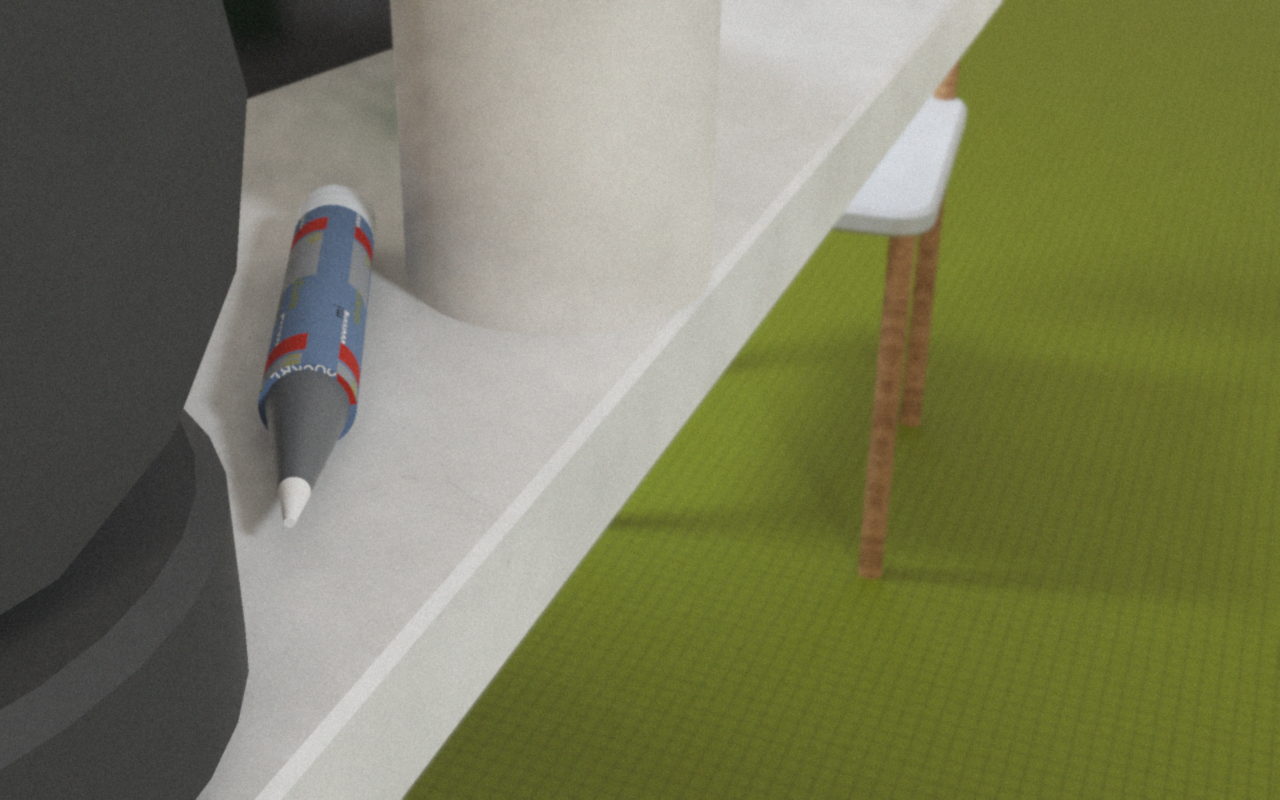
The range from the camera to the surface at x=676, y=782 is 159.3 cm.
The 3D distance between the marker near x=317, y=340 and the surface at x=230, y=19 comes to 20.1 cm.
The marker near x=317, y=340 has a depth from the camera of 30.3 cm.
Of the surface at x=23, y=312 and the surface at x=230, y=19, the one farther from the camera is the surface at x=230, y=19.
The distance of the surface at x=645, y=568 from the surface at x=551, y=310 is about 158.9 cm.
